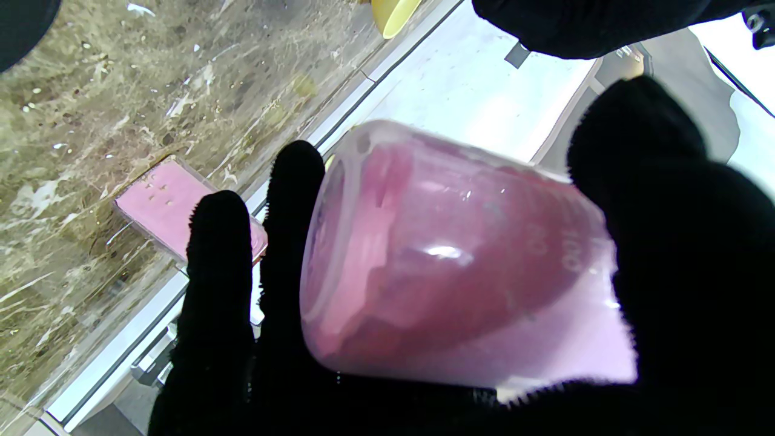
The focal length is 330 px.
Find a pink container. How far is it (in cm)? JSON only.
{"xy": [458, 297], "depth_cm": 7.3}
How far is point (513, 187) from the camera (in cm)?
7.8
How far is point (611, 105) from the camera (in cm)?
6.7
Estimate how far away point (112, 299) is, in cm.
35.0
